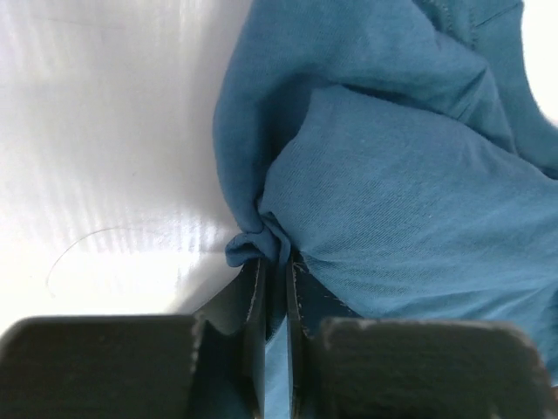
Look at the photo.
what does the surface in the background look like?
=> it's a pale, whitish, smooth surface with a bit of shine.
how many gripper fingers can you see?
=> there are two dark gripper fingers.
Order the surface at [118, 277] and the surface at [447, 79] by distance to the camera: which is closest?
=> The surface at [447, 79]
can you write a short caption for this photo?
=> a robot gripper pinching a piece of blue fabric.
